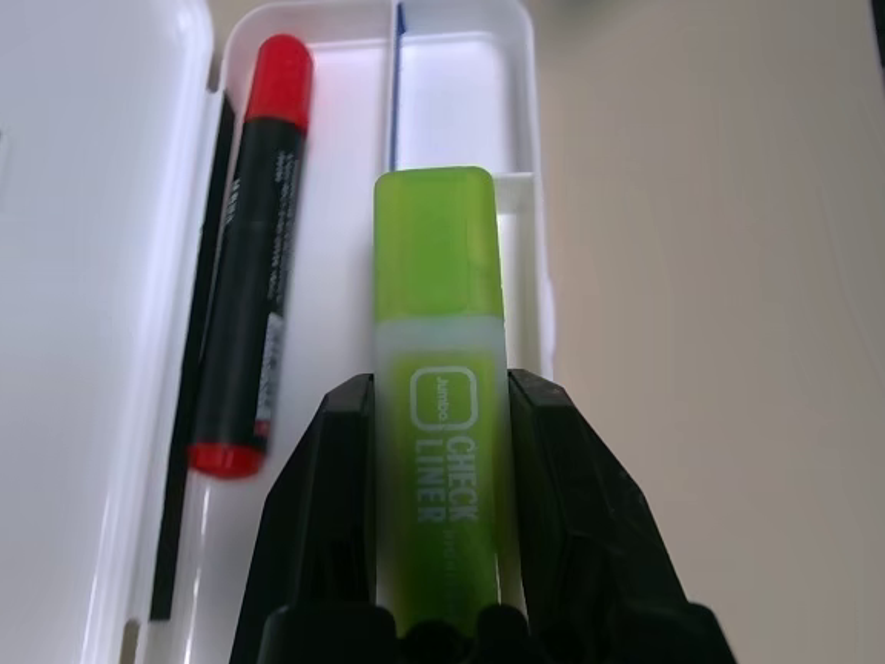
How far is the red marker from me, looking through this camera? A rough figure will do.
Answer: approx. 6 inches
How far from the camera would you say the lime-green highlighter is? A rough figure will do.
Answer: approx. 4 inches
